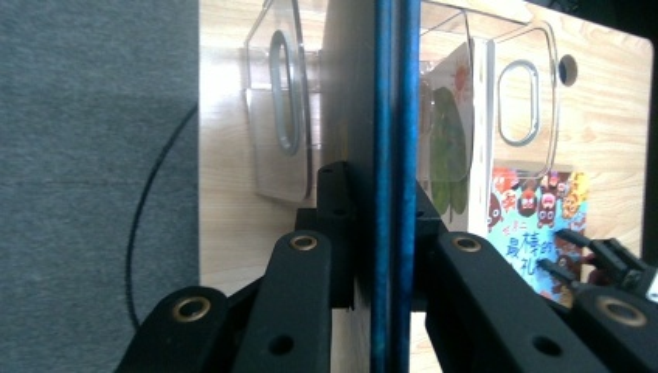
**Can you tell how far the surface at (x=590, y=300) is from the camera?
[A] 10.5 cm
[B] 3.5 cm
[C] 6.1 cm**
C

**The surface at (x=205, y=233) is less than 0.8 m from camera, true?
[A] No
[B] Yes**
B

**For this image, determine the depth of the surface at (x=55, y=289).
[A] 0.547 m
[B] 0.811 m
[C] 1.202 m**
B

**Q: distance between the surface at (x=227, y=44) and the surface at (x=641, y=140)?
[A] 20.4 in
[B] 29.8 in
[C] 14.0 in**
B

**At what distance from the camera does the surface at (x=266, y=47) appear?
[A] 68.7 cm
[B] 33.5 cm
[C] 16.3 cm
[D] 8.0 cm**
B

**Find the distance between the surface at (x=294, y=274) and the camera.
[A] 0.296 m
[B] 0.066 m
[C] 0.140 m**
B

